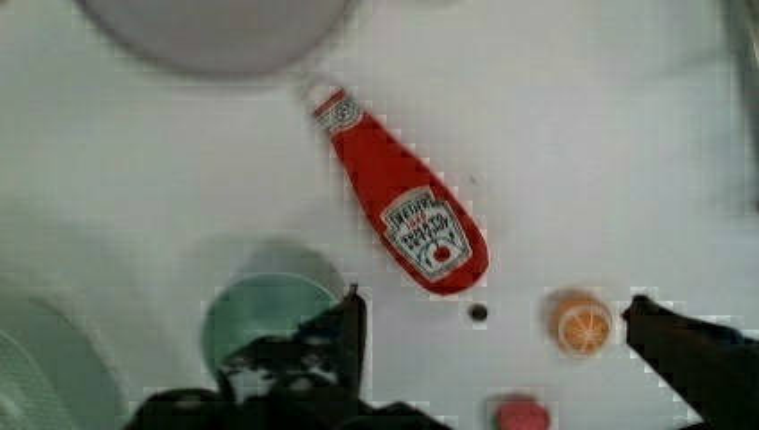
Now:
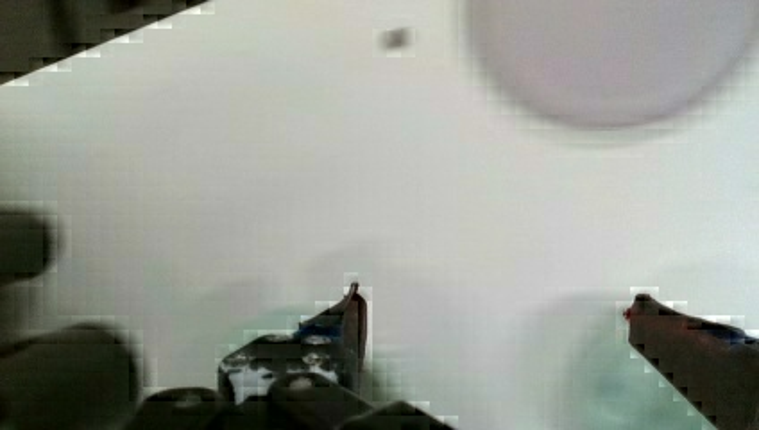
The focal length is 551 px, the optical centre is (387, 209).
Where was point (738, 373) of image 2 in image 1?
on the gripper
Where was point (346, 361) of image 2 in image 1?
on the gripper
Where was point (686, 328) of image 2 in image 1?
on the gripper
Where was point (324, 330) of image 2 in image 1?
on the gripper
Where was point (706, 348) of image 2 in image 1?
on the gripper
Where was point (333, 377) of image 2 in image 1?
on the gripper
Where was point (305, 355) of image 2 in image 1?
on the gripper
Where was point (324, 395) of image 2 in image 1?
on the gripper
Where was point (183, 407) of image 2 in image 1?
on the gripper
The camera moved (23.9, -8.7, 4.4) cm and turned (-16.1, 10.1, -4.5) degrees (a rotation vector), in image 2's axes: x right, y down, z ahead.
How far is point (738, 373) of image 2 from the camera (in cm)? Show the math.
Same point in image 1: it moves with the camera, so can't triangulate
Depth by eye ≈ 11.9 cm
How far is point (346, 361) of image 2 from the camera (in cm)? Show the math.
Same point in image 1: it moves with the camera, so can't triangulate
Depth by eye ≈ 11.5 cm
